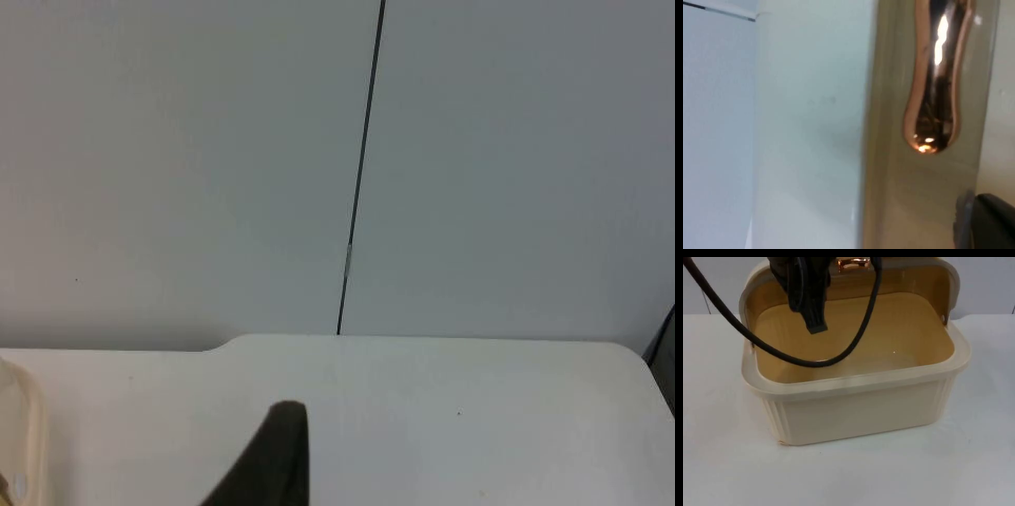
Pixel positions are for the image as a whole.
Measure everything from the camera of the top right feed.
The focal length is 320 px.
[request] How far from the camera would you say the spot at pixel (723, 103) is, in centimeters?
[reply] 43.1 centimeters
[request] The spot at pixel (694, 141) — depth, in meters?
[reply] 0.414 meters
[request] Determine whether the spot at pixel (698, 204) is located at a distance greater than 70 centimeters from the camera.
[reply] no
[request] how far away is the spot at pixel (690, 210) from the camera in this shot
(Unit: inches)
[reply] 17.4 inches
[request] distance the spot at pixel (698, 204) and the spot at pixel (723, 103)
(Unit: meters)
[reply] 0.148 meters
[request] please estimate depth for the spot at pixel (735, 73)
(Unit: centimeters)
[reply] 43.1 centimeters
